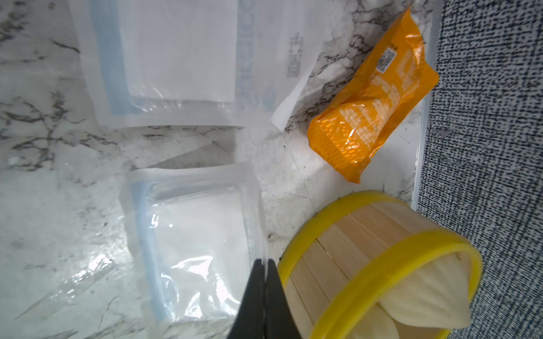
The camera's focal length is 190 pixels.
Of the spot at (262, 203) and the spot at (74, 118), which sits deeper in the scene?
From the camera's viewpoint, the farther of the spot at (262, 203) and the spot at (74, 118) is the spot at (262, 203).
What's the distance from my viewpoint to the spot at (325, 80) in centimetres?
The depth of the spot at (325, 80) is 12.5 cm.
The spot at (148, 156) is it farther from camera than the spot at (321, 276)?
No
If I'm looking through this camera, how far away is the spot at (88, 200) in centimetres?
From where the picture was taken, the spot at (88, 200) is about 10.2 cm away.
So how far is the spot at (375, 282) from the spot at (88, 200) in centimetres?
The distance from the spot at (375, 282) to the spot at (88, 200) is 16.6 cm.
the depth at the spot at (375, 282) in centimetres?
The spot at (375, 282) lies at roughly 11.1 cm from the camera.
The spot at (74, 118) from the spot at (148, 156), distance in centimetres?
The segment joining the spot at (74, 118) and the spot at (148, 156) has a length of 3.4 cm.
